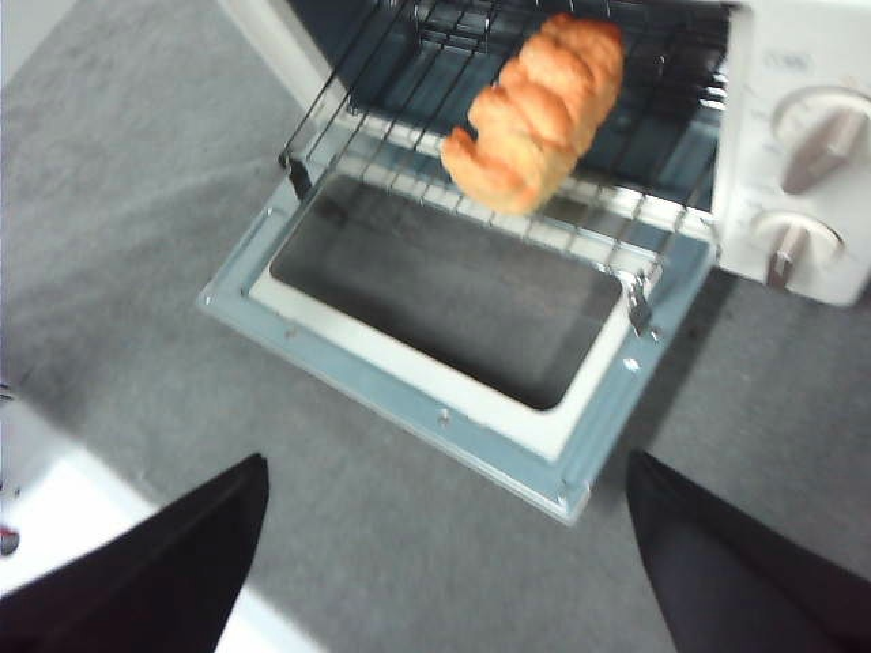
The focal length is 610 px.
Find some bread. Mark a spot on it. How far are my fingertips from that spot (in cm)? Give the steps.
Where the fingertips would meet: at (451, 471), depth ≈ 12.3 cm
Bread: at (536, 121), depth ≈ 30.2 cm
Forward = object depth − fingertip depth = 30.2 − 12.3 = 17.9 cm
Right of the fingertips ≈ 4.3 cm
Down from the fingertips ≈ -13.0 cm
Straight-line distance = √(forward² + right² + down²) = √(17.9² + 4.3² + (-13.0)²) = 22.5 cm
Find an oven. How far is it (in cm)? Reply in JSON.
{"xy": [509, 336], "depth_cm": 38.6}
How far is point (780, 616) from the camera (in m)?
0.074
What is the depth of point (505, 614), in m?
0.323
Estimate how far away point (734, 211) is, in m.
0.281
